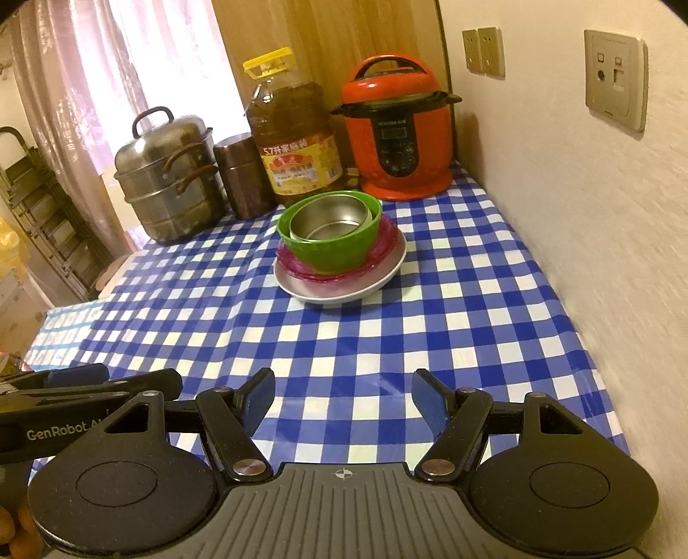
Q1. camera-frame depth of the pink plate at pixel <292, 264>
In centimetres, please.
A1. 46.5

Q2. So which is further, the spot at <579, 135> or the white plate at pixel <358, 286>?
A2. white plate at pixel <358, 286>

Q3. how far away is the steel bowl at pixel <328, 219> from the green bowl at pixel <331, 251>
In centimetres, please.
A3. 10.5

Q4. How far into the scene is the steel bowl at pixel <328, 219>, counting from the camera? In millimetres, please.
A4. 496

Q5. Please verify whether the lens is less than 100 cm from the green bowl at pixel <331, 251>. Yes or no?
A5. yes

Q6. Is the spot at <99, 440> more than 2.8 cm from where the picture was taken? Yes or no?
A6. yes

